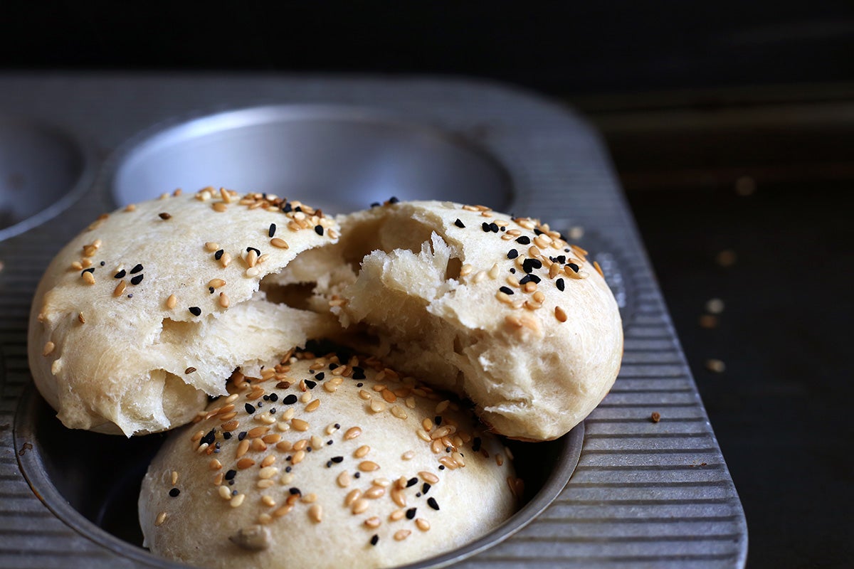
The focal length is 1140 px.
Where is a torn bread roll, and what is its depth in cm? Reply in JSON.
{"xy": [166, 306], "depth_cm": 19.3}
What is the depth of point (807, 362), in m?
0.270
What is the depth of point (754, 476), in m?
0.237
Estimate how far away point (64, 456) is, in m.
0.211
